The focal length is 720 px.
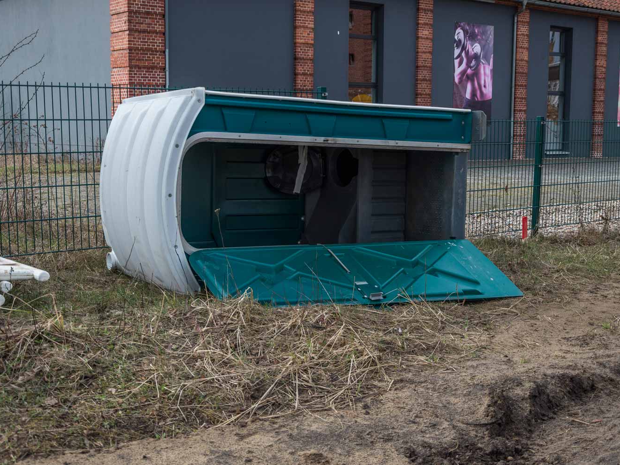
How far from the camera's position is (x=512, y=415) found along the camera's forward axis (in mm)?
3927

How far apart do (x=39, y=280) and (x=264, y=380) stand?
227cm

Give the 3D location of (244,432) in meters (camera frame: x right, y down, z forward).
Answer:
(-0.33, 1.01, 3.63)

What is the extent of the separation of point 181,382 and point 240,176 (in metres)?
3.60

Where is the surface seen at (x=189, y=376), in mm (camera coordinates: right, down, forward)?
(-695, 830, 4168)

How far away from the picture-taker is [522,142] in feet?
28.6

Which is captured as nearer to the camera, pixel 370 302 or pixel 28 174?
pixel 370 302

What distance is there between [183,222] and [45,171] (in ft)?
20.4

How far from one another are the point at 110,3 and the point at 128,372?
46.9ft

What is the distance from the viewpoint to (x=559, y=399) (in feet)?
13.8

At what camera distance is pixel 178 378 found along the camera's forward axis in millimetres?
4114

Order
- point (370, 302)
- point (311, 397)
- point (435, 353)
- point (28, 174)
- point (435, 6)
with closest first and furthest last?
point (311, 397) < point (435, 353) < point (370, 302) < point (28, 174) < point (435, 6)

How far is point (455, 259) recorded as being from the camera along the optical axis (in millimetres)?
6671

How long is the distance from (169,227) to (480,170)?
555cm

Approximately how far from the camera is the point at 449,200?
288 inches

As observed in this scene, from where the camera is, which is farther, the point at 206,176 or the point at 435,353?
the point at 206,176

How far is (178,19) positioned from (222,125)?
12211 millimetres

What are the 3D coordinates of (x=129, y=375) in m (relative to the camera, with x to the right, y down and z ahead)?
(-1.02, 0.81, 4.11)

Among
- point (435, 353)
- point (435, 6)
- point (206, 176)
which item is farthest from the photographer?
point (435, 6)

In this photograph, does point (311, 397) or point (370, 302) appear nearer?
point (311, 397)

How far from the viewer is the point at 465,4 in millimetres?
23295

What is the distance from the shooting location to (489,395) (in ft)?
13.4

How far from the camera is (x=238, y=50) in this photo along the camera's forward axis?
18.2m
